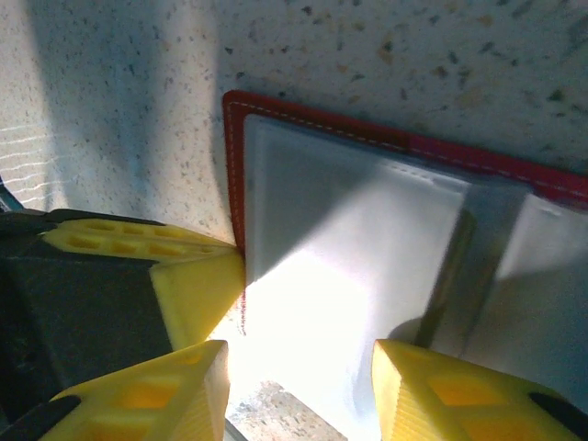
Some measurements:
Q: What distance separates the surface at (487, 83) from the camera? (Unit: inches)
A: 2.6 inches
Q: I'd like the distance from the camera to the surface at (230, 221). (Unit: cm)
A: 13.8 centimeters
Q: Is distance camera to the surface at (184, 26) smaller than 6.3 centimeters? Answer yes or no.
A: No
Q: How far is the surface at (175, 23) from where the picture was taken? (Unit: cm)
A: 11.8 centimeters
